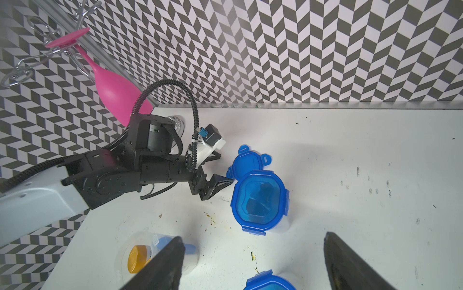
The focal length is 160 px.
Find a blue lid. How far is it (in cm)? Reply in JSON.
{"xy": [259, 203], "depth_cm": 24.0}
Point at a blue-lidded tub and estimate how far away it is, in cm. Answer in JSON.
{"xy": [262, 277], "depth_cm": 19.4}
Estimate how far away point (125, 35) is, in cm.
49.5
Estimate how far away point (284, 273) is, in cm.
30.2
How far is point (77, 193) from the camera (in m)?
0.208
